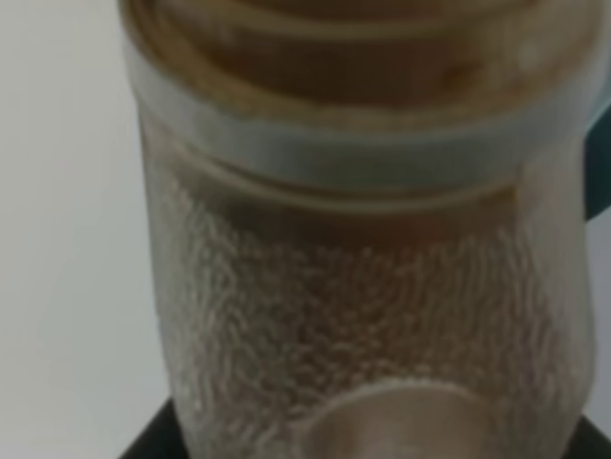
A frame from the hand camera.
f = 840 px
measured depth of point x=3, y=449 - 31.7 centimeters
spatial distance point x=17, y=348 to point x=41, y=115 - 9.2 centimeters
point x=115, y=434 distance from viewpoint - 36.5 centimeters
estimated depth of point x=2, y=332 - 27.5 centimeters
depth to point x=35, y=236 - 25.7 centimeters
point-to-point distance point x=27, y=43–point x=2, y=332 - 10.5 centimeters
